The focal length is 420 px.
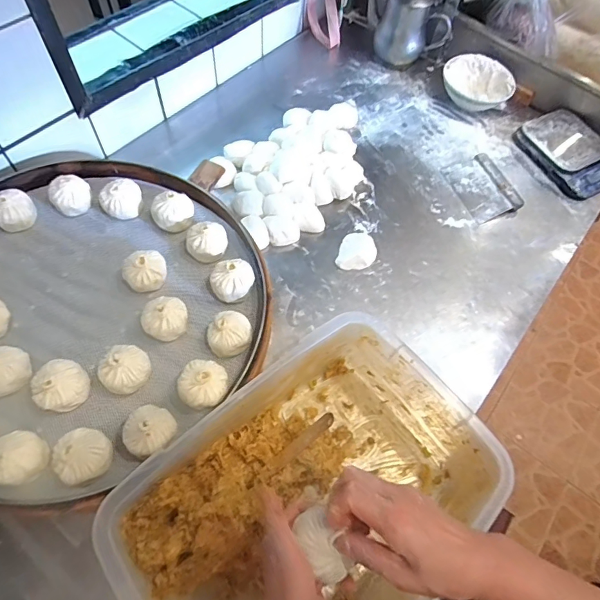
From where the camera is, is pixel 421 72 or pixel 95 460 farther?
pixel 421 72

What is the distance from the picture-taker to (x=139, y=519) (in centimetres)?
45.7

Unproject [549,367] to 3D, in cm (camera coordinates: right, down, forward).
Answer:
(91.4, 24.9, 154.8)

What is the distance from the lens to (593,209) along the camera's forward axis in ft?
2.783

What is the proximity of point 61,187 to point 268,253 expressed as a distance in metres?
0.336

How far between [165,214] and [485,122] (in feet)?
2.435

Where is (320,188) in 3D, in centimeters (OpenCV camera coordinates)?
(3.9, -20.6, 78.5)

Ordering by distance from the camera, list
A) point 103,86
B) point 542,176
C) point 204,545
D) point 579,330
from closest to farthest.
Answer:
1. point 204,545
2. point 103,86
3. point 542,176
4. point 579,330

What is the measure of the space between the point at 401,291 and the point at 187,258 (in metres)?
0.360

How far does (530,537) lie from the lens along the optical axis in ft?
4.292

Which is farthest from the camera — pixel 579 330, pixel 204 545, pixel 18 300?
pixel 579 330

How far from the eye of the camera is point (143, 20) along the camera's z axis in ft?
2.685

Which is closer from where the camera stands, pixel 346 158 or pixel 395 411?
pixel 395 411

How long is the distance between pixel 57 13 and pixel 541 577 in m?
2.167

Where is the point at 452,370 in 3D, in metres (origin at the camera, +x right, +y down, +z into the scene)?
(0.247, 0.114, 0.684)

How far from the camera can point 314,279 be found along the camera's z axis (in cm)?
72.5

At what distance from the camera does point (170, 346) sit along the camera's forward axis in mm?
583

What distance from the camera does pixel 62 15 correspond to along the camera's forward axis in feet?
5.388

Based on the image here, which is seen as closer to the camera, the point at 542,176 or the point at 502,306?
the point at 502,306

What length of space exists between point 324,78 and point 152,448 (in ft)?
2.875

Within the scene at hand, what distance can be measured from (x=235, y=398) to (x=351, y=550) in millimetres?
209

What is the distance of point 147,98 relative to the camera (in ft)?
2.706

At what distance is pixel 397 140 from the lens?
902 mm
